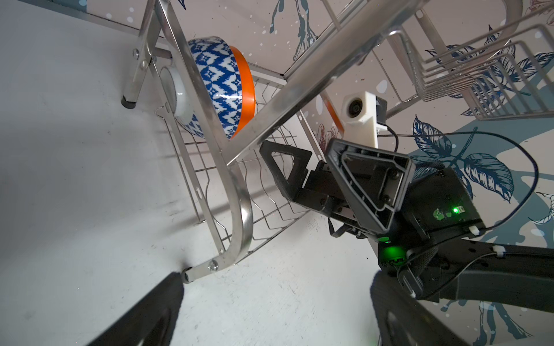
Tell me if the tool tip is pointed at the blue patterned bowl at pixel [218, 86] with no more than 50 mm of miss.
Answer: no
What's the approach distance from the fingertips to the blue patterned bowl at pixel [218, 86] (mm)?
Answer: Around 156 mm to go.
